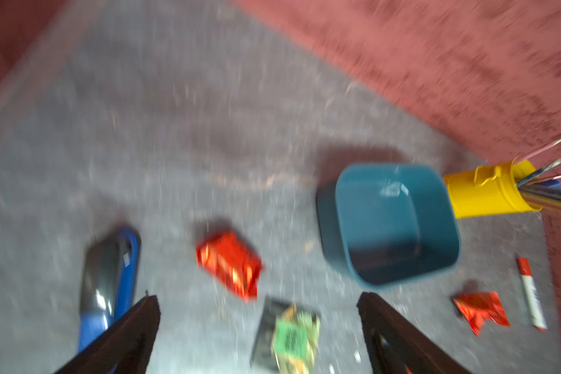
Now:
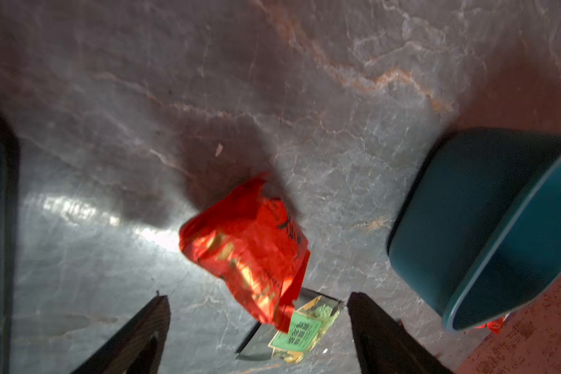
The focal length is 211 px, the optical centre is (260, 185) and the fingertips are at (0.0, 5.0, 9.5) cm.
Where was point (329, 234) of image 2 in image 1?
[279, 257]
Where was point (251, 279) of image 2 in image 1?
[226, 265]
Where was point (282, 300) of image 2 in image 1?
[249, 280]
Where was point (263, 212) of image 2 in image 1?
[225, 236]
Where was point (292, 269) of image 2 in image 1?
[249, 262]
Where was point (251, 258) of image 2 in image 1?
[224, 254]
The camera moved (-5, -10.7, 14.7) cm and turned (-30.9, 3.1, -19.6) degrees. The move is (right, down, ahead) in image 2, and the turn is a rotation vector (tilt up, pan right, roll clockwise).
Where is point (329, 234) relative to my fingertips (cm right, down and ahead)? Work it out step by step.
Same point in image 1: (279, 257)
Lens distortion: small
Corrected for the turn = (279, 257) rotated by (30.9, -3.1, 19.6) degrees = (262, 142)
Parallax in y = 142 - 234 = -92 px
Pixels from centre = 142 - 185 = -43 px
Depth = (focal length * move down - pixels from centre * move ahead) / parallax = (211 * (-10.7) - (-43) * 14.7) / (-92) = (-2257.7 - (-632.1)) / (-92) = -1625.6 / (-92) = 17.7 cm
Right of the camera ≈ 5.9 cm
Down from the camera ≈ 3.8 cm
From the fingertips = (right, down, depth) - fingertips = (5.9, 3.8, 17.7) - (0.0, 5.0, 9.5) = (5.9, -1.2, 8.2) cm
Is that point where the fingertips would close? no
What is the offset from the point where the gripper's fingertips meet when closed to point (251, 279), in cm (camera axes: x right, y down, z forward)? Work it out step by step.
Same point in image 1: (226, 265)
Lens distortion: small
Corrected for the turn = (226, 265) rotated by (30.9, -3.1, 19.6) degrees = (211, 132)
Parallax in y = 132 - 279 = -147 px
Pixels from centre = 132 - 185 = -53 px
Depth = (focal length * move down - pixels from centre * move ahead) / parallax = (211 * (-10.7) - (-53) * 14.7) / (-147) = (-2257.7 - (-779.1)) / (-147) = -1478.6 / (-147) = 10.1 cm
Right of the camera ≈ -0.4 cm
Down from the camera ≈ 4.2 cm
From the fingertips = (right, down, depth) - fingertips = (-0.4, 4.2, 10.1) - (0.0, 5.0, 9.5) = (-0.4, -0.8, 0.6) cm
Is that point where the fingertips would close? maybe
